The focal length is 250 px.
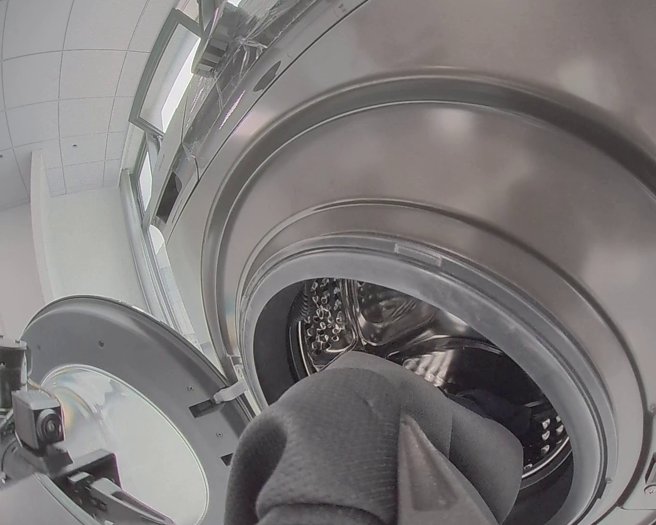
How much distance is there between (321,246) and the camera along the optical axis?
0.135 m

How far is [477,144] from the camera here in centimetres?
7.7

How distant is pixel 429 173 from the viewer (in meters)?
0.094

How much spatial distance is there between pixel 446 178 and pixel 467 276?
4.0 centimetres

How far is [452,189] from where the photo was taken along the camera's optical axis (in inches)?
3.53

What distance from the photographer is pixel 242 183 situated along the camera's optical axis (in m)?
0.177

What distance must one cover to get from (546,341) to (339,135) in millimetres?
129

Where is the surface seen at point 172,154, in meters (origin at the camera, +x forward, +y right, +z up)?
(0.222, -0.155, 0.105)

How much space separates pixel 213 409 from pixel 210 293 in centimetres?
14.3

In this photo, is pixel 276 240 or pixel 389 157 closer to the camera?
pixel 389 157

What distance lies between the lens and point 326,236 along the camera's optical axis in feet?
0.435

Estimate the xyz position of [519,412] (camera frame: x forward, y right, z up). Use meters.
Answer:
(0.297, 0.311, -0.251)

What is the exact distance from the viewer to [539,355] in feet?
0.229

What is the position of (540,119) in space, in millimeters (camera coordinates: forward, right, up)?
(58, 68, 50)

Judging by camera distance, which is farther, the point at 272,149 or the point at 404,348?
the point at 404,348

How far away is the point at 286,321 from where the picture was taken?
0.262 meters

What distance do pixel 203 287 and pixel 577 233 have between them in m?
0.299

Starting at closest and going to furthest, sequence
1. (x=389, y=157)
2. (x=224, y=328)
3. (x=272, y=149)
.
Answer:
(x=389, y=157), (x=272, y=149), (x=224, y=328)

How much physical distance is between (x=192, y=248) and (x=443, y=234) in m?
0.246

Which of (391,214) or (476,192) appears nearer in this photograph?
(476,192)

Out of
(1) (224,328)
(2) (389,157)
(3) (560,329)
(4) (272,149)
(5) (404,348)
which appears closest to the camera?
(3) (560,329)

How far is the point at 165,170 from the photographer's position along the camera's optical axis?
0.247m

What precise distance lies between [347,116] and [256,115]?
0.182 feet
